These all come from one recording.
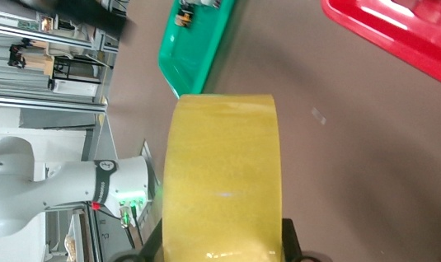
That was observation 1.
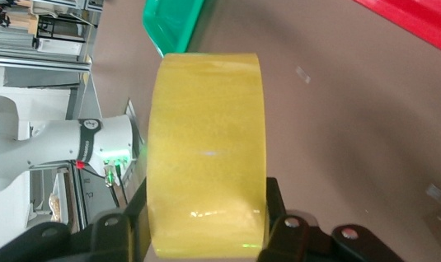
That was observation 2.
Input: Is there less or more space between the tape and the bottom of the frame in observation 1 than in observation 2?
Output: less
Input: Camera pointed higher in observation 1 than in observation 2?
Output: yes
